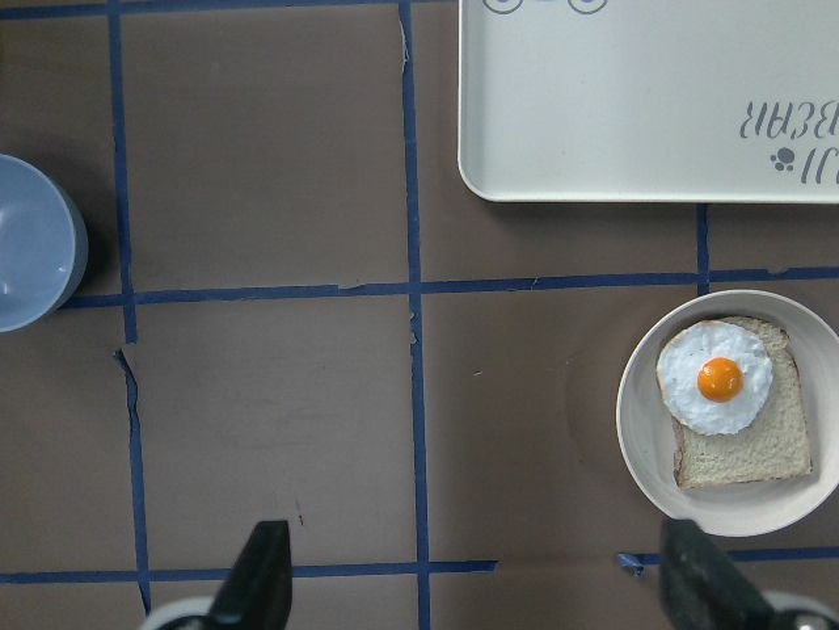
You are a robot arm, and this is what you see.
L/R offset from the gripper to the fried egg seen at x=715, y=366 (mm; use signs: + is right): 218
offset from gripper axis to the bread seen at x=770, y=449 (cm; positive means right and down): (27.1, 8.6)
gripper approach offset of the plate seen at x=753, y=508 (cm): 33.0
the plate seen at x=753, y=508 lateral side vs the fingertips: right
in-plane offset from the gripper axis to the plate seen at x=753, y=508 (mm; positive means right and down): (262, 137)
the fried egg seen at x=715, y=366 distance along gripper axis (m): 0.317
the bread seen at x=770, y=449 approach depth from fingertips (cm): 32.6
